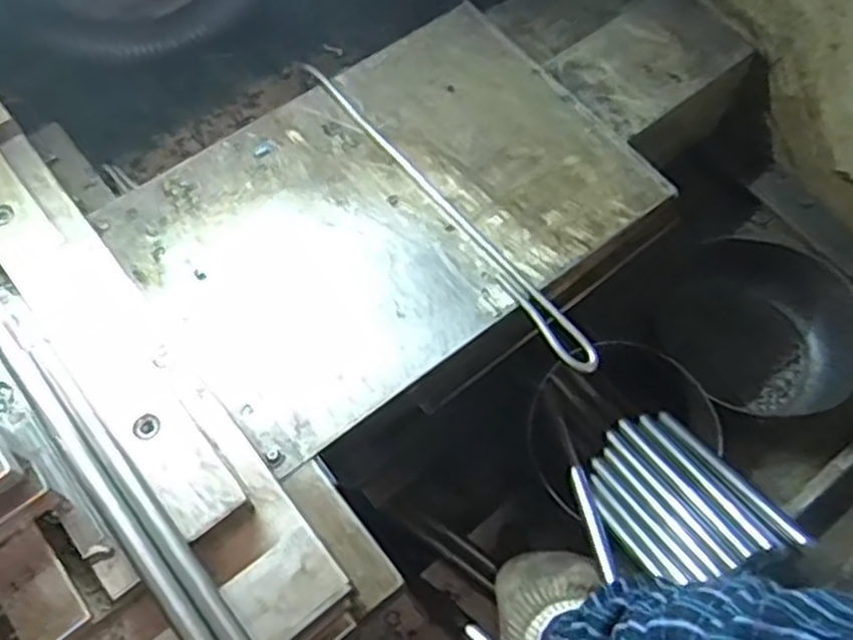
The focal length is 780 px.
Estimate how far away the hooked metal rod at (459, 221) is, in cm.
65.3
